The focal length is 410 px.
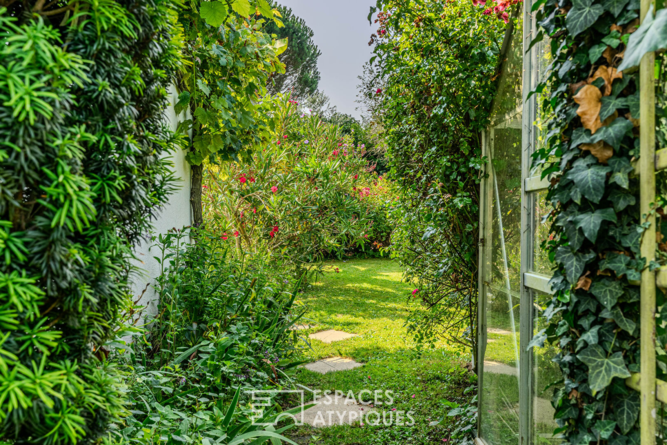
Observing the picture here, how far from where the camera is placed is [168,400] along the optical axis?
1897 mm

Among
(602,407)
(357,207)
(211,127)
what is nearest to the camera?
(602,407)

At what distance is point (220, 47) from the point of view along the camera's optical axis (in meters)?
2.73

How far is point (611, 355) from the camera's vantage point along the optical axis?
40.4 inches

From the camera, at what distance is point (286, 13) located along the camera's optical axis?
15.7 metres

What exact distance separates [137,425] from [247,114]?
2.25 meters

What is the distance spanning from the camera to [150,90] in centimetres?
100

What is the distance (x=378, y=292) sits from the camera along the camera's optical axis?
802cm

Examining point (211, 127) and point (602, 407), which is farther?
point (211, 127)

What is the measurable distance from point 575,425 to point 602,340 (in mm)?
284

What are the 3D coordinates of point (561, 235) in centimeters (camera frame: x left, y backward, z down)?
(-68, -121, 4)

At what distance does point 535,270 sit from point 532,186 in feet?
1.25

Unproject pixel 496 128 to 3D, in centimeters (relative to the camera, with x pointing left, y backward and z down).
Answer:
(-104, -260, -60)

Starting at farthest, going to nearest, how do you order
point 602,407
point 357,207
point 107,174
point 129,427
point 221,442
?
point 357,207 → point 221,442 → point 129,427 → point 602,407 → point 107,174

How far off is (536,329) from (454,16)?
2302 mm

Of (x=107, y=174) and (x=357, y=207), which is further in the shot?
(x=357, y=207)

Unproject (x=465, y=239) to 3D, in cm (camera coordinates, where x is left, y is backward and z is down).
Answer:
(-105, -323, 14)

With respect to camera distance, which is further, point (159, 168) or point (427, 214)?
point (427, 214)

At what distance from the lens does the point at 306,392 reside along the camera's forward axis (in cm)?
345

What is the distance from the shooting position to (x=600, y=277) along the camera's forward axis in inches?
41.9

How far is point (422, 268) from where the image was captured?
159 inches

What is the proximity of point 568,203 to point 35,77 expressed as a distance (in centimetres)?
130

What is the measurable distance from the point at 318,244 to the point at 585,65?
480 centimetres
